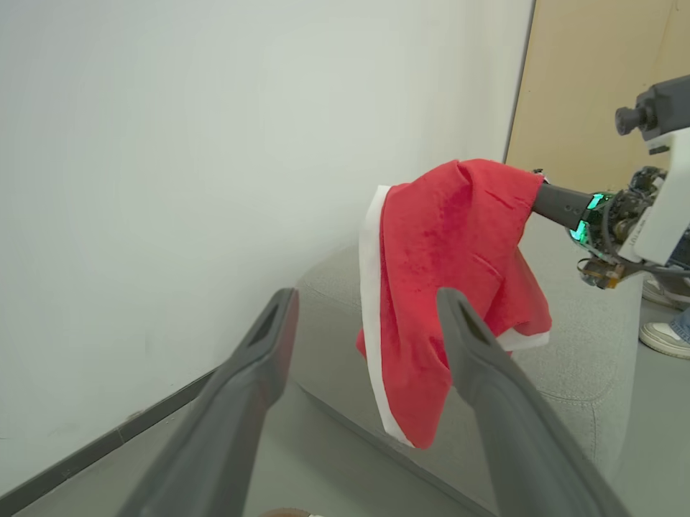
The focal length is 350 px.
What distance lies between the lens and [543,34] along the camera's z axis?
4.282 feet

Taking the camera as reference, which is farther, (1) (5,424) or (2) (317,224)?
(2) (317,224)

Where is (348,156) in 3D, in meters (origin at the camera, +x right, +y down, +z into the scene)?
(0.013, -0.291, 1.012)

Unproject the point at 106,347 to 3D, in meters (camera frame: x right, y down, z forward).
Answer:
(-0.443, 0.167, 0.664)

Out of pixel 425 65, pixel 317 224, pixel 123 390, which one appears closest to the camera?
pixel 123 390

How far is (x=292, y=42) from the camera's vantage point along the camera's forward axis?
2.581ft

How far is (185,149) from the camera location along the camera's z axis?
0.688m

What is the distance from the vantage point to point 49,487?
2.073 ft

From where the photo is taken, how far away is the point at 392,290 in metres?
0.233

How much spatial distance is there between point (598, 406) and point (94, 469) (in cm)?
88.9

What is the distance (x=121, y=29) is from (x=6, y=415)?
25.47 inches

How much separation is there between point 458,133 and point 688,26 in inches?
31.02

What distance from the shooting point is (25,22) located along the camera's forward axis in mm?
487

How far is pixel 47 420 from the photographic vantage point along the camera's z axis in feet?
2.015

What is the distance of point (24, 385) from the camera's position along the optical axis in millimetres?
581

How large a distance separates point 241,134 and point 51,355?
0.530 metres

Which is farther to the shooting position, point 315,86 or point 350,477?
point 315,86
